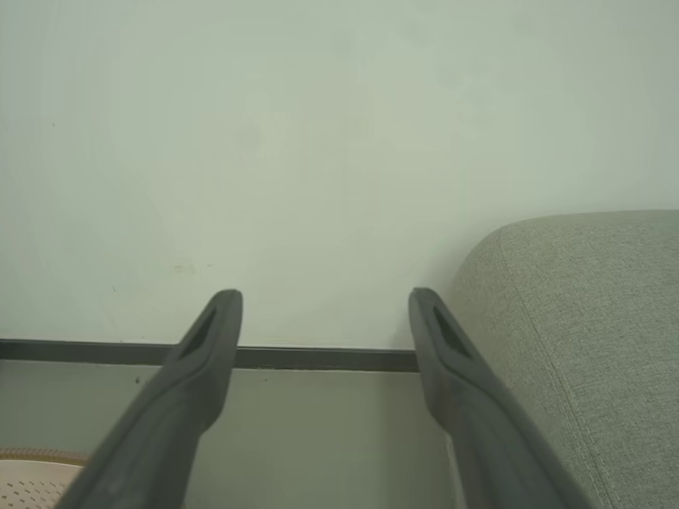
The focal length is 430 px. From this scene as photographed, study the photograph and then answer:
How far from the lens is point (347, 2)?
0.427 meters

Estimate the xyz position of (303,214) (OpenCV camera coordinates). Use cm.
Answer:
(-4.7, -5.3, 56.3)

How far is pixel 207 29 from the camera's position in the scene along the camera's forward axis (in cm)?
45.3

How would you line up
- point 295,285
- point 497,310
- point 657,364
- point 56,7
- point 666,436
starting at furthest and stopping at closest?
1. point 295,285
2. point 56,7
3. point 497,310
4. point 657,364
5. point 666,436

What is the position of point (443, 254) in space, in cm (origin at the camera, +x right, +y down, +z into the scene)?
(14.4, 0.0, 57.9)

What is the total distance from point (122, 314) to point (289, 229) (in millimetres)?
341

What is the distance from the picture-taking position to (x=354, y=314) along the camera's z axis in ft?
2.142

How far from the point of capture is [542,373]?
0.963 ft

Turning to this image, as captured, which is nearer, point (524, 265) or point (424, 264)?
point (524, 265)

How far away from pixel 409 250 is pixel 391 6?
28.4 centimetres

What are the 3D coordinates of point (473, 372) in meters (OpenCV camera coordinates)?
(0.027, 0.023, 0.082)

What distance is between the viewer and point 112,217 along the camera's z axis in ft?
1.940

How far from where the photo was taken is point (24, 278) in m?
0.666

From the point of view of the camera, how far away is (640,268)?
33.9 centimetres

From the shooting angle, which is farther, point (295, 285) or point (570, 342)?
point (295, 285)

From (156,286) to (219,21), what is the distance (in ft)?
1.268

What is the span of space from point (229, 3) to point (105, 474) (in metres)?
0.475

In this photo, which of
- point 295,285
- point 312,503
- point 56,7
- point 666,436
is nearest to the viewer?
point 666,436

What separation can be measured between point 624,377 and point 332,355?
0.488 meters

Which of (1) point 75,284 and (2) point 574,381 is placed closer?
(2) point 574,381

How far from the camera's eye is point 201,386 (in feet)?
0.284

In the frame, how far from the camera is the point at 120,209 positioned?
58.2cm

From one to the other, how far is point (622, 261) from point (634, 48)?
227mm
